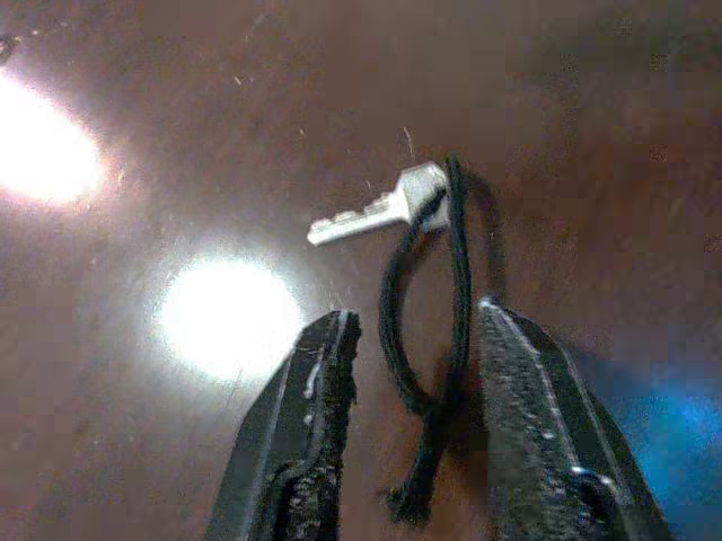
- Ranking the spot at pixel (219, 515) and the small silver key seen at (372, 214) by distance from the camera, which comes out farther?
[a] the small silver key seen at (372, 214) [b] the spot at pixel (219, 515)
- [a] the small silver key seen at (372, 214)
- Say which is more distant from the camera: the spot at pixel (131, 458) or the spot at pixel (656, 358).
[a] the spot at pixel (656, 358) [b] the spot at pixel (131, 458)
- [b] the spot at pixel (131, 458)
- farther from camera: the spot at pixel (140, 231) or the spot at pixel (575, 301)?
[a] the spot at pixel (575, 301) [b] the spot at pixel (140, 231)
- [b] the spot at pixel (140, 231)
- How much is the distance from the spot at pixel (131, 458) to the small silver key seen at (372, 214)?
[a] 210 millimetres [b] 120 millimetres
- [b] 120 millimetres
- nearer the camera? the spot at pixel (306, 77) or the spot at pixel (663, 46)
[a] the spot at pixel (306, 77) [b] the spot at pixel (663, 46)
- [b] the spot at pixel (663, 46)
